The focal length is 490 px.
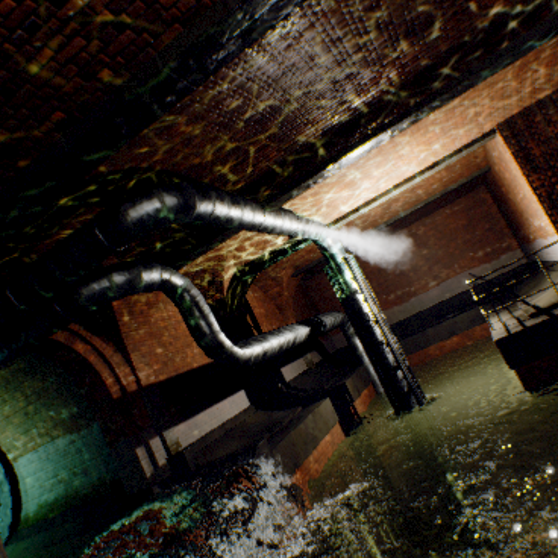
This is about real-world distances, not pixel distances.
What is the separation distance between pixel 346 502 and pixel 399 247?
1384 centimetres

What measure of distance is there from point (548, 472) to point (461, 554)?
12.2 feet

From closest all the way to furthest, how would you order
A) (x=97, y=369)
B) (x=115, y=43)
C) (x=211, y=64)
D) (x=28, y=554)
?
(x=115, y=43) < (x=211, y=64) < (x=97, y=369) < (x=28, y=554)

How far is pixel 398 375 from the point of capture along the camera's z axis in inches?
524

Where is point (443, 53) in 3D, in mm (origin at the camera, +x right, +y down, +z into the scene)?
(2428, -3326, 7409)

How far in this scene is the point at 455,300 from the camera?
21993mm

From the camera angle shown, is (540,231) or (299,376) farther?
(299,376)

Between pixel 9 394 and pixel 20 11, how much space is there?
10458mm

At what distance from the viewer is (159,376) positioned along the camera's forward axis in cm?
1150

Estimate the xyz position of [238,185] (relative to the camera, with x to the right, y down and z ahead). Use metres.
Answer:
(-0.72, -1.62, 8.57)

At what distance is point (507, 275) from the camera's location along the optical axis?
21.3 metres

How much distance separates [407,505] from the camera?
49.5 ft

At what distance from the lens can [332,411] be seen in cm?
1349

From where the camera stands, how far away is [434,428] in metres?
12.9

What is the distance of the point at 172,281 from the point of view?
29.7ft

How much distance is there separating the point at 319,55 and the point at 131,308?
6.75 metres

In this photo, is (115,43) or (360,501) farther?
(360,501)

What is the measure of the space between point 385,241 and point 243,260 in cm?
1096

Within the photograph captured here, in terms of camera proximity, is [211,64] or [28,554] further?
[28,554]

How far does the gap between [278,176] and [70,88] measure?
490 centimetres

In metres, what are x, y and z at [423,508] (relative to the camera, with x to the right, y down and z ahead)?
(4.51, 7.21, 15.11)

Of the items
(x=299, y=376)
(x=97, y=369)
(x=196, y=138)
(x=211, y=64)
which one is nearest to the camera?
(x=211, y=64)

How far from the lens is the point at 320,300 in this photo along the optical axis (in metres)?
24.5
